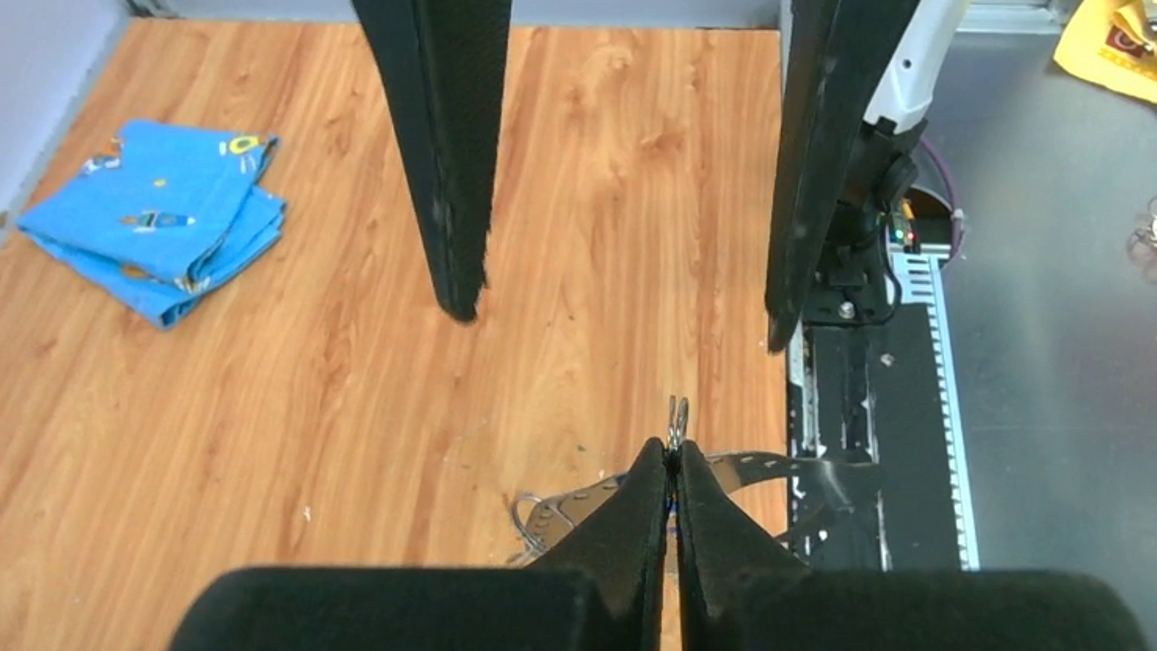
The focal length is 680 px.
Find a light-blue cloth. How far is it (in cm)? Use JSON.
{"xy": [160, 220], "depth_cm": 58.8}
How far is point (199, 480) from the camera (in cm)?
50.9
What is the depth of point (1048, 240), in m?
0.585
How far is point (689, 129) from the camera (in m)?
0.649
